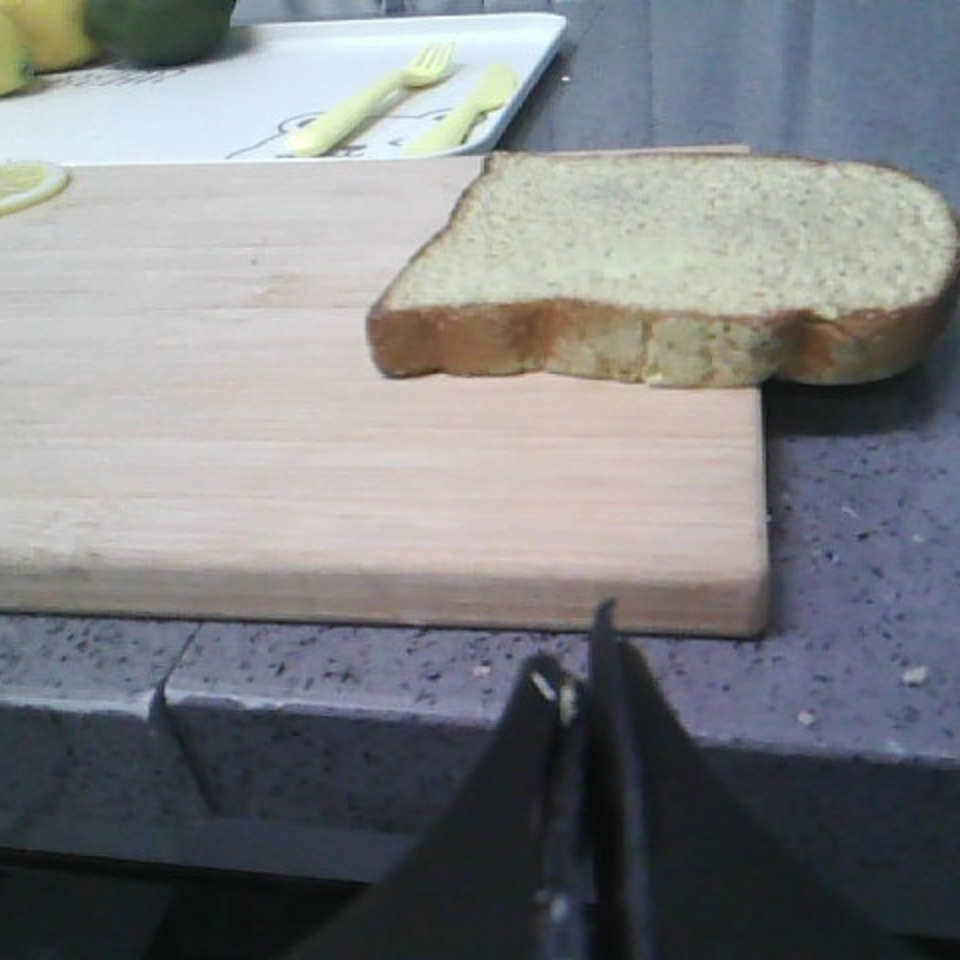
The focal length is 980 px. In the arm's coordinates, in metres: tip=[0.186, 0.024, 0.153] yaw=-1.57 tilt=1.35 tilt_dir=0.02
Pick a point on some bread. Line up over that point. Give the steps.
Bread: at (681, 261)
Where the gripper would land: (619, 951)
Gap right in the picture ~ 0.025 m
Gap up in the picture ~ 0.159 m
Picture right, in the arm's axes = (cos(yaw), sin(yaw)) = (cos(-1.57), sin(-1.57)) = (0.001, -1.000)
Picture up, in the arm's axes = (-sin(yaw), cos(yaw)) = (1.000, 0.001)
Move = gap right * picture right + gap up * picture up = 0.025 * (0.001, -1.000) + 0.159 * (1.000, 0.001) = (0.159, -0.025) m
New position = tip + move = (0.186, 0.024) + (0.159, -0.025) = (0.345, -0.001) m
Distance to move = sqrt(0.159**2 + (-0.025)**2) = 0.161 m
Lined up before moving (within 0.02 m)? 0.161 >= 0.02, so no
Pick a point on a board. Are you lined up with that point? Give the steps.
Board: at (331, 441)
Where the gripper would land: (619, 951)
Gap right in the picture ~ -0.061 m
Gap up in the picture ~ 0.114 m
Picture right, in the arm's axes = (cos(yaw), sin(yaw)) = (cos(-1.57), sin(-1.57)) = (0.001, -1.000)
Picture up, in the arm's axes = (-sin(yaw), cos(yaw)) = (1.000, 0.001)
Move = gap right * picture right + gap up * picture up = -0.061 * (0.001, -1.000) + 0.114 * (1.000, 0.001) = (0.114, 0.061) m
New position = tip + move = (0.186, 0.024) + (0.114, 0.061) = (0.300, 0.085) m
Distance to move = sqrt(0.114**2 + 0.061**2) = 0.129 m
Lined up (within 0.02 m)? 0.129 >= 0.02, so no
